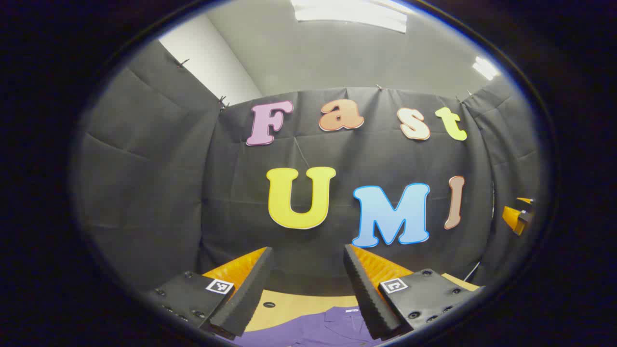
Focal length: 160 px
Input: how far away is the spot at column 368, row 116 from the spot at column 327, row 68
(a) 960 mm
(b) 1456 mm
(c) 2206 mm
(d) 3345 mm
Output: (b) 1456 mm
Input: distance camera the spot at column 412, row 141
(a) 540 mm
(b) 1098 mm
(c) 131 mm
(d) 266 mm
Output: (a) 540 mm
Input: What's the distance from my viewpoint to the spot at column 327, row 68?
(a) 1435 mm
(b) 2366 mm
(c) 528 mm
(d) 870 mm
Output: (a) 1435 mm
